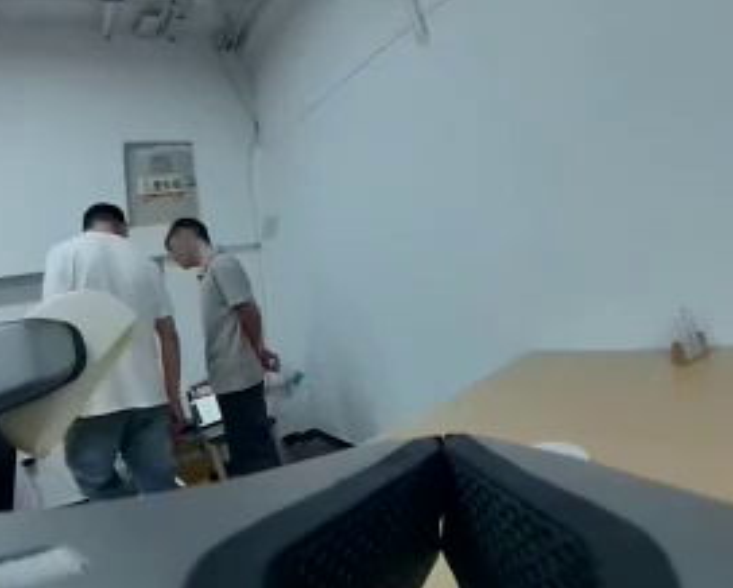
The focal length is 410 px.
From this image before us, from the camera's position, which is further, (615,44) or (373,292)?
(373,292)

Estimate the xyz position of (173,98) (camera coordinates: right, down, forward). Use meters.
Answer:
(-1.271, -1.196, 2.387)

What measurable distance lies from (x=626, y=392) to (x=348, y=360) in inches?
63.47

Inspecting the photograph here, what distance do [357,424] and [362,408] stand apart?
0.512 ft

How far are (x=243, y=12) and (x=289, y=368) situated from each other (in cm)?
236.0

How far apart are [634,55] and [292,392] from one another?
8.950 ft

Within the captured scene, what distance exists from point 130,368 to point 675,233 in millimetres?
1655

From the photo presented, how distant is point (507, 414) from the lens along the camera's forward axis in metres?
0.909

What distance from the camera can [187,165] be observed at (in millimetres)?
2466

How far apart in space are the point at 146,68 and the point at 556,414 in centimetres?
286.2

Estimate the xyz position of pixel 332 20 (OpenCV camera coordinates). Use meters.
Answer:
(-0.217, -1.347, 1.790)

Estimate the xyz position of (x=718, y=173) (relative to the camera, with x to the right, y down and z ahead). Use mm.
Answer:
(844, -278, 729)

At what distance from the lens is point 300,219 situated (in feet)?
7.785

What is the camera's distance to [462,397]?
1091 mm

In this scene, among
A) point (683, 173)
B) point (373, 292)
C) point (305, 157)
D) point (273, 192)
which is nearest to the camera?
point (683, 173)

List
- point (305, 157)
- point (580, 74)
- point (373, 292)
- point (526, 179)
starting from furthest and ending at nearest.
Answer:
1. point (305, 157)
2. point (373, 292)
3. point (526, 179)
4. point (580, 74)

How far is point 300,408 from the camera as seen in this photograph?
288.3cm

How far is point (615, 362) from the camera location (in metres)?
0.973

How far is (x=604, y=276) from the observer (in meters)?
1.042

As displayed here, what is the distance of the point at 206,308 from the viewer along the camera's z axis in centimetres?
193.5

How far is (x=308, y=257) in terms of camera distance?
2.378 meters

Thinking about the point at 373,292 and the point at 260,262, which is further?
the point at 260,262

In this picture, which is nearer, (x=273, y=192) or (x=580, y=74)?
(x=580, y=74)
